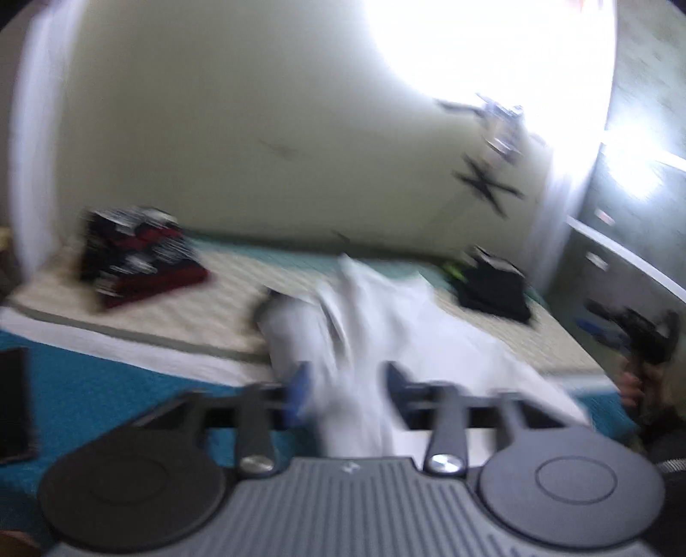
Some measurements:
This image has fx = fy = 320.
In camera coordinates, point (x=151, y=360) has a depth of 309 millimetres.
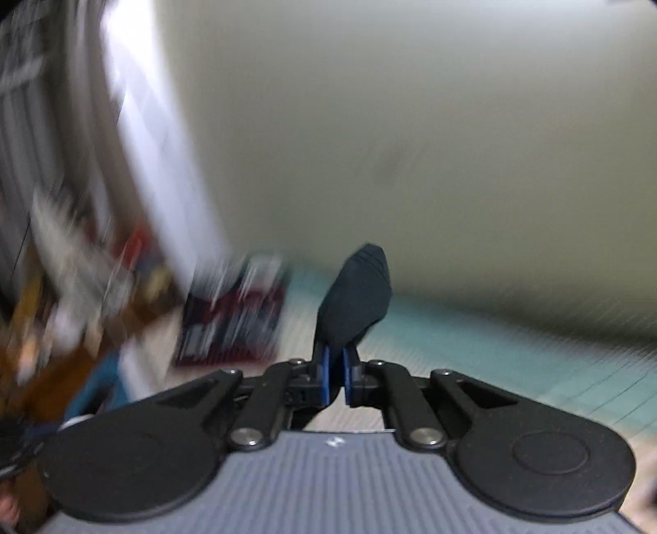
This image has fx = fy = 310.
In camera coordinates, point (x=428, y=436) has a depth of 56 millimetres.
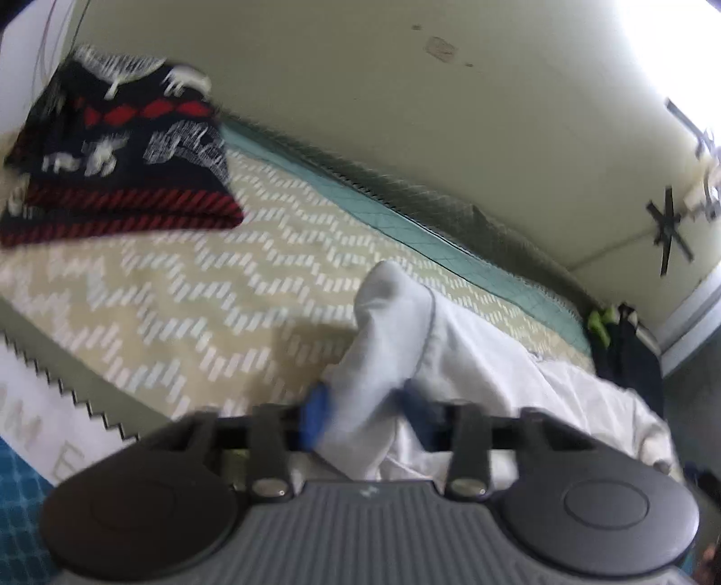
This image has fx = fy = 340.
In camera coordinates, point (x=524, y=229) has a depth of 467 millimetres.
